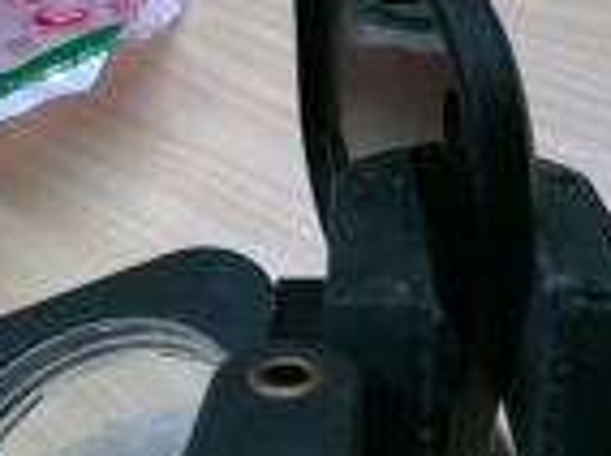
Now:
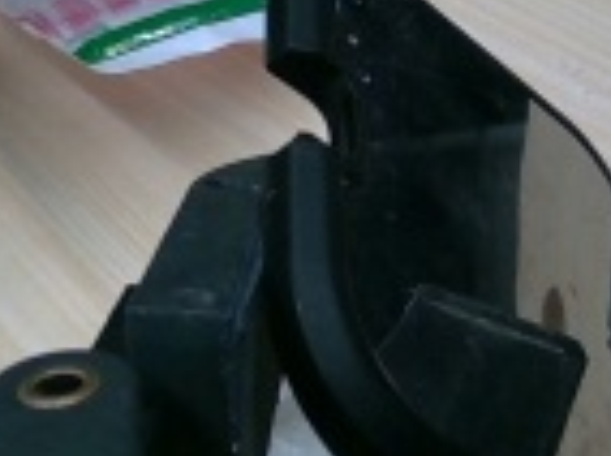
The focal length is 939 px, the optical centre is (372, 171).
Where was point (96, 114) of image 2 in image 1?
out of view
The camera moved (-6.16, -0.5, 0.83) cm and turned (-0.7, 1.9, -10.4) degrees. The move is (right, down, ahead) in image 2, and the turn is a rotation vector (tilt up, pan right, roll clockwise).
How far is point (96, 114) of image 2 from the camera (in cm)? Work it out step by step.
Match in image 1: out of view, so can't triangulate
Depth by eye: about 30.5 cm
